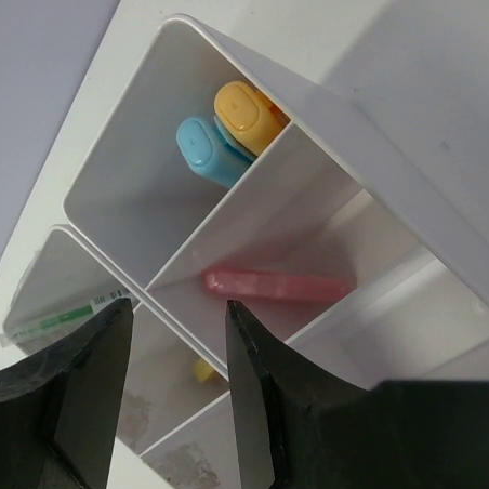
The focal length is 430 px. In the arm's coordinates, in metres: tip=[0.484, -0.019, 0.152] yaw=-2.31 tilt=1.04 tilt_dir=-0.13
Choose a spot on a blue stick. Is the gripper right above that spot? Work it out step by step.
Blue stick: pixel (206, 152)
Going straight down, the gripper lands at: (293, 287)
Offset right in the picture ≈ 0.003 m
Offset up in the picture ≈ 0.056 m
Picture right, in the arm's axes = (cos(yaw), sin(yaw)) = (cos(-2.31), sin(-2.31)) = (-0.674, -0.739)
Picture up, in the arm's axes = (-sin(yaw), cos(yaw)) = (0.739, -0.674)
Move = offset right × picture right + offset up × picture up = 0.003 × (-0.674, -0.739) + 0.056 × (0.739, -0.674) = (0.039, -0.040) m
New position = tip + move = (0.484, -0.019) + (0.039, -0.040) = (0.523, -0.059) m
Length of the move = √(0.039² + (-0.040)²) = 0.056 m
Lined up (within 0.02 m)? 0.056 ≥ 0.02, so no
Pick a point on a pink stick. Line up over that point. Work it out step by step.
Pink stick: pixel (276, 285)
Going straight down, the gripper lands at: (293, 287)
Offset right in the picture ≈ -0.006 m
Offset up in the picture ≈ 0.002 m
Picture right, in the arm's axes = (cos(yaw), sin(yaw)) = (cos(-2.31), sin(-2.31)) = (-0.674, -0.739)
Picture up, in the arm's axes = (-sin(yaw), cos(yaw)) = (0.739, -0.674)
Move = offset right × picture right + offset up × picture up = -0.006 × (-0.674, -0.739) + 0.002 × (0.739, -0.674) = (0.006, 0.003) m
New position = tip + move = (0.484, -0.019) + (0.006, 0.003) = (0.490, -0.016) m
Length of the move = √(0.006² + 0.003²) = 0.007 m
Lined up before the move (within 0.02 m)? 0.007 < 0.02, so yes
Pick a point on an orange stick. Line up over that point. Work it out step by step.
Orange stick: pixel (248, 114)
Going straight down, the gripper lands at: (293, 287)
Offset right in the picture ≈ 0.021 m, after correcting for the viewing angle (in raw pixels, the point is left of the landing spot)
Offset up in the picture ≈ 0.066 m
Picture right, in the arm's axes = (cos(yaw), sin(yaw)) = (cos(-2.31), sin(-2.31)) = (-0.674, -0.739)
Picture up, in the arm's axes = (-sin(yaw), cos(yaw)) = (0.739, -0.674)
Move = offset right × picture right + offset up × picture up = 0.021 × (-0.674, -0.739) + 0.066 × (0.739, -0.674) = (0.035, -0.060) m
New position = tip + move = (0.484, -0.019) + (0.035, -0.060) = (0.519, -0.079) m
Length of the move = √(0.035² + (-0.060)²) = 0.069 m
Lined up before the move (within 0.02 m)? 0.069 ≥ 0.02, so no
